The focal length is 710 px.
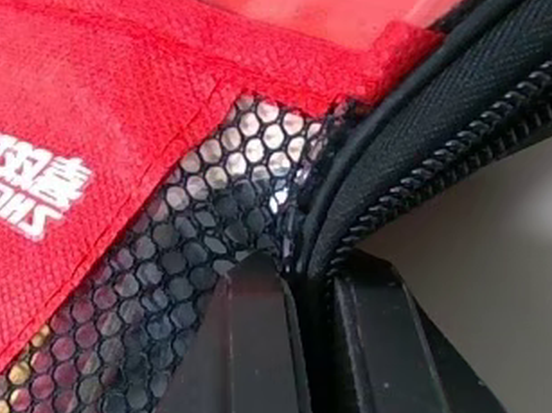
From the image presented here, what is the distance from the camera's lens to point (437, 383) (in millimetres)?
68

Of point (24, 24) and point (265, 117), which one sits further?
point (24, 24)

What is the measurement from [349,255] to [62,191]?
0.052 m

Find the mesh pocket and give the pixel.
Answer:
(115, 410)

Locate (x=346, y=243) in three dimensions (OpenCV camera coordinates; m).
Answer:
(0.008, 0.004, 0.082)

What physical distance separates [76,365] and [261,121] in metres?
0.045

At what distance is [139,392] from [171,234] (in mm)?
22

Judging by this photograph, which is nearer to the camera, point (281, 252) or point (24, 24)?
point (281, 252)

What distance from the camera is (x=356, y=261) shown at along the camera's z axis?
0.083 meters

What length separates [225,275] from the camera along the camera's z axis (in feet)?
0.277

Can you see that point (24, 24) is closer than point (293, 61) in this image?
No

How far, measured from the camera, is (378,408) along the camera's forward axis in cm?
6.5

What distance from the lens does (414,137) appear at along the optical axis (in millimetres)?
79

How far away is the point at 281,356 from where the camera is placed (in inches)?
2.72

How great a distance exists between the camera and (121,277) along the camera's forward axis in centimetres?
10.3

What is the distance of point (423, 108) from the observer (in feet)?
0.259

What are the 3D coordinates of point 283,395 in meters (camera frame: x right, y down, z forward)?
(0.001, 0.017, 0.065)

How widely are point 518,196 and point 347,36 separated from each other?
0.032 m
